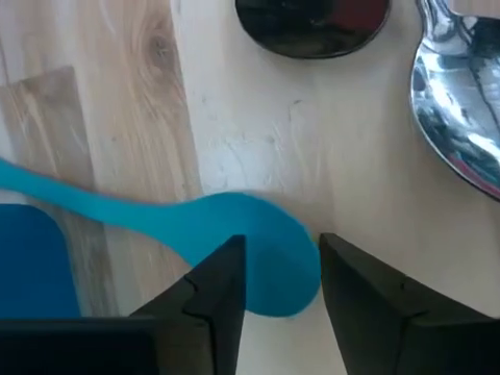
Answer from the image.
**Where would the silver spoon at (498, 94) land, top or bottom, once the image is given a quarter-turn clockwise?**
bottom

**A person facing toward the camera: which side of the silver spoon at (498, 94) is the teal spoon at (193, 225) on for them, right or left?**
right

